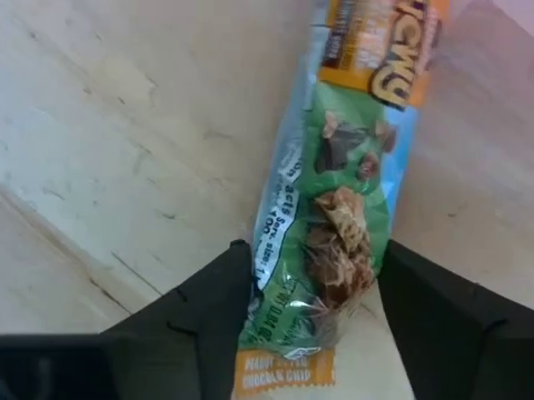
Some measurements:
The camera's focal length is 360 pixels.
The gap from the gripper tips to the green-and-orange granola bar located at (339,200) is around 0.029 meters.
